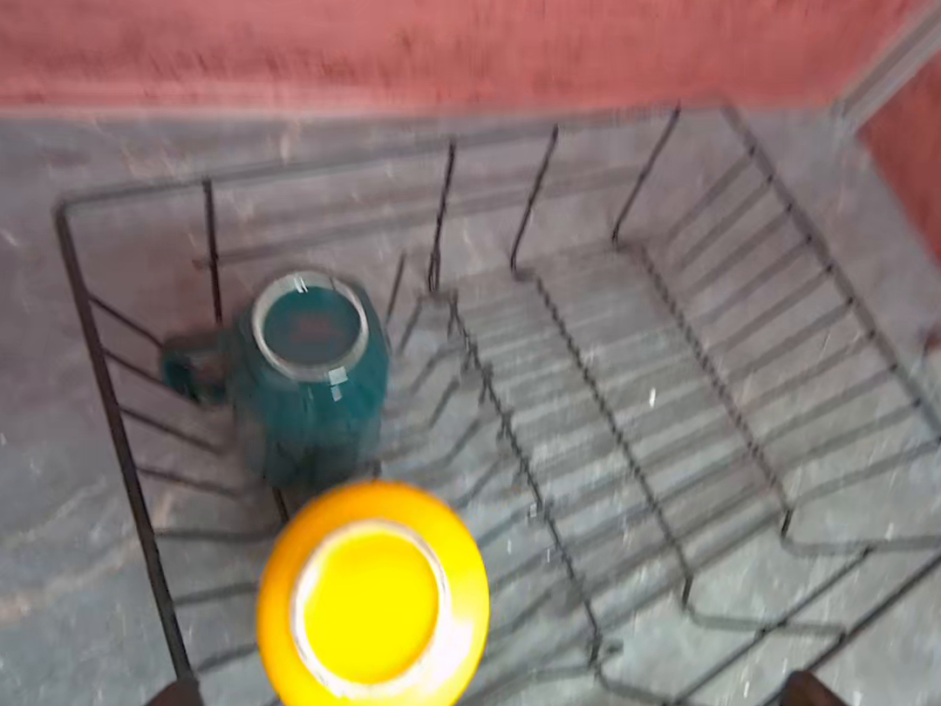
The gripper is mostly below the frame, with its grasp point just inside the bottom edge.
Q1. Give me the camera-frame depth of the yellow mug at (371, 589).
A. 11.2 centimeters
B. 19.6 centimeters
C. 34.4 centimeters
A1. B

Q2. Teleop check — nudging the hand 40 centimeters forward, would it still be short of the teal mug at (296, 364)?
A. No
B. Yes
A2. A

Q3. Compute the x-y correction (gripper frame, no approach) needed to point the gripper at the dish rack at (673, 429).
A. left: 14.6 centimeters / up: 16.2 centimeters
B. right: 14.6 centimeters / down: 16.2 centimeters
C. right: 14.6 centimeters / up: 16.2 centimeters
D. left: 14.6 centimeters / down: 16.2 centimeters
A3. B

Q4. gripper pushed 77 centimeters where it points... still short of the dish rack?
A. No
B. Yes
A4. A

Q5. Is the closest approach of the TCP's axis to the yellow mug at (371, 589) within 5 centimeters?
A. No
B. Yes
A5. A

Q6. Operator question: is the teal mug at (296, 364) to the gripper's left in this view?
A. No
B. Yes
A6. B

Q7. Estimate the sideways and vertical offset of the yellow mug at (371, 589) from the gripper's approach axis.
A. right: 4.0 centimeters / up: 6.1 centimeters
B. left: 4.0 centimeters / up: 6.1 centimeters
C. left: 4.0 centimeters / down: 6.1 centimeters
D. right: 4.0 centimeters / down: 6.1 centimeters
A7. C

